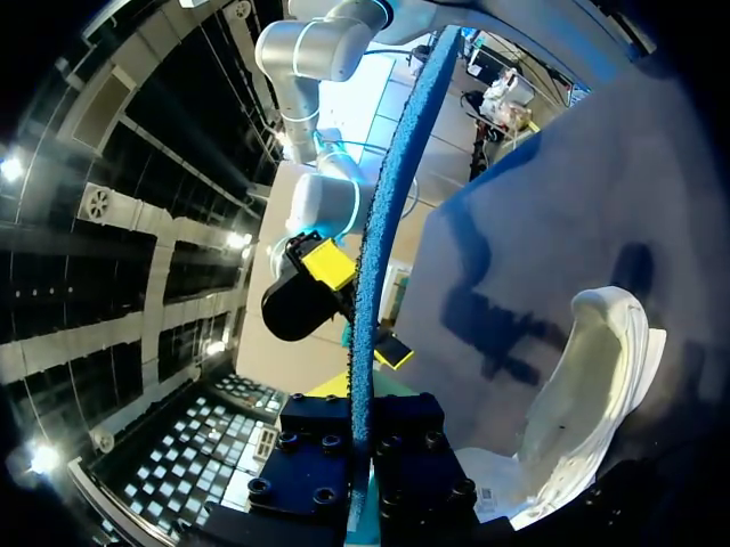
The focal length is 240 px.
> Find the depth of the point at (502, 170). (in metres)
~0.458 m.
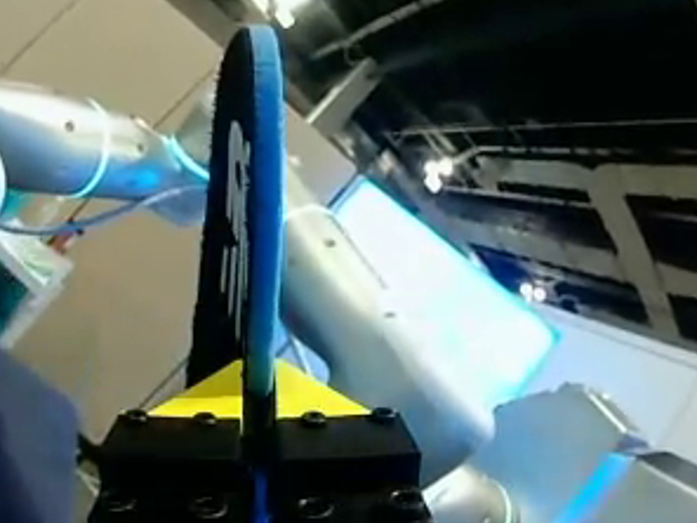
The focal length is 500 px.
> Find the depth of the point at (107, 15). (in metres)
~1.891 m.
